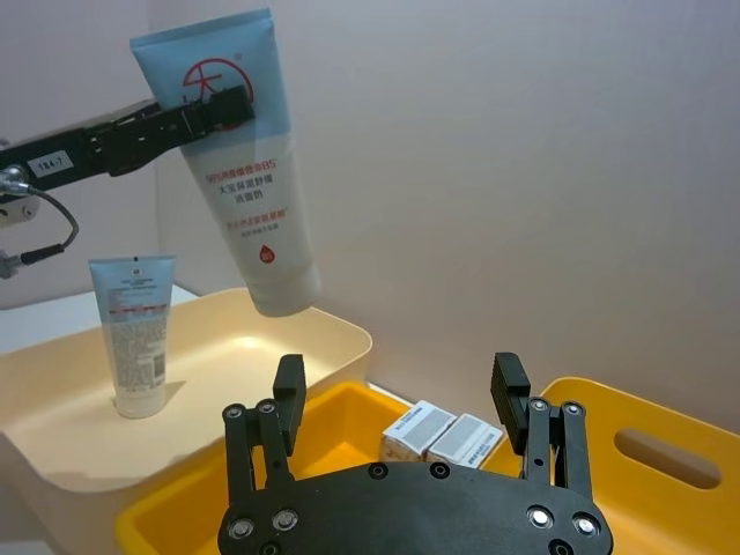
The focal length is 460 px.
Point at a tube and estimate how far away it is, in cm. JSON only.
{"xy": [243, 167], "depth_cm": 25.5}
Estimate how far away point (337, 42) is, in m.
0.526
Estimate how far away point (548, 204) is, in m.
0.424
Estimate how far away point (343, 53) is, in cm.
52.4
